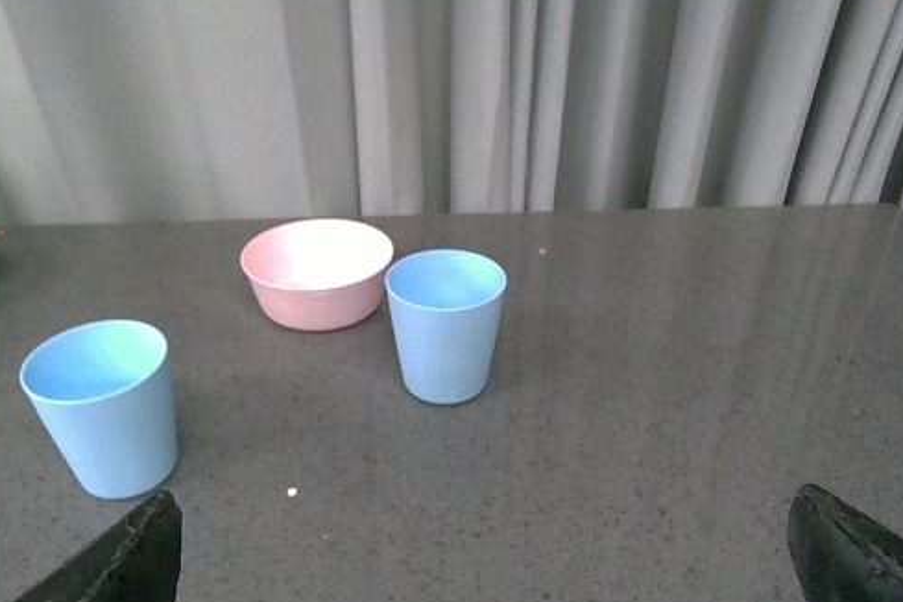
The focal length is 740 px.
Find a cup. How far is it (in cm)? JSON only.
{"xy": [111, 418], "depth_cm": 38.4}
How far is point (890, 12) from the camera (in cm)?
63.4
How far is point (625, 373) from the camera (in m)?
0.52
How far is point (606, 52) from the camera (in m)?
0.68
